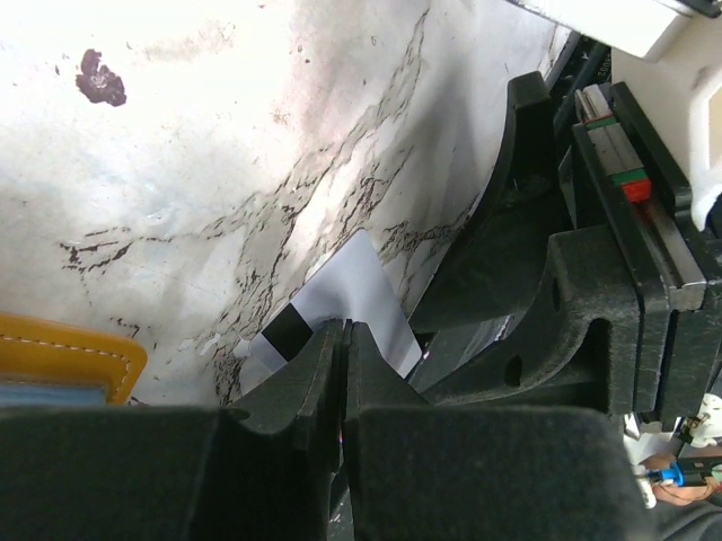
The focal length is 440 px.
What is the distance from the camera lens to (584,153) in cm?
10.8

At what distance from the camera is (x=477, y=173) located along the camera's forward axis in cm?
19.0

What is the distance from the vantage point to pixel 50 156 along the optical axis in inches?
3.17

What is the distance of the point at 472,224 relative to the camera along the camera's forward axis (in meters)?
0.177

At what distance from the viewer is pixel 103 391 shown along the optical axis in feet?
0.313

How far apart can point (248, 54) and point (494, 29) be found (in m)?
0.106

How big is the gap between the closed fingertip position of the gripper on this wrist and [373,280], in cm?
2.5

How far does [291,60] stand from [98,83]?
0.148 ft

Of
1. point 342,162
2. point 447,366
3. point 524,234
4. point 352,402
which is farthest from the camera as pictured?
point 447,366

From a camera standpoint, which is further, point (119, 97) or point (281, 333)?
point (281, 333)

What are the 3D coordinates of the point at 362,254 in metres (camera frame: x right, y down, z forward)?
(-0.001, -0.008, 0.154)

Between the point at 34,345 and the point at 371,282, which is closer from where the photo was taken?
the point at 34,345

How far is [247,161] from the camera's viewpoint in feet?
0.360

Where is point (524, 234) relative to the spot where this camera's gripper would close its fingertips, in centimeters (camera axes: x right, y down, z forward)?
(6.5, -3.4, 1.4)

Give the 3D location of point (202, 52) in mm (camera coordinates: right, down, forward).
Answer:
(-35, -48, 93)

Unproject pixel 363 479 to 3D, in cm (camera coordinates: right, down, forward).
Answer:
(0.0, 1.4, 3.0)

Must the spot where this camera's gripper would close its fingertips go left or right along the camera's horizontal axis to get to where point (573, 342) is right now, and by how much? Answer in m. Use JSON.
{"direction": "right", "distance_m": 0.053}

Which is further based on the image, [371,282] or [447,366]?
[447,366]

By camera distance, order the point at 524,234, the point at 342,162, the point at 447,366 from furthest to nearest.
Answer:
the point at 447,366, the point at 524,234, the point at 342,162

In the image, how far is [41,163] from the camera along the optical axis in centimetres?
8.0

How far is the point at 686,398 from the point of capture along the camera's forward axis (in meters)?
0.123

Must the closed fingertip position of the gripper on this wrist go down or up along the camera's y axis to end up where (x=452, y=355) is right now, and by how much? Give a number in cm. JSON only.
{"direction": "down", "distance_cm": 2.4}

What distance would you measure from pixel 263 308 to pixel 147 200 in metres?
0.047

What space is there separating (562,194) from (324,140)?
3.34 inches

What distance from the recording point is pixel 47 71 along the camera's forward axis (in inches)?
3.00

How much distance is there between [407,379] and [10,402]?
16.1 cm
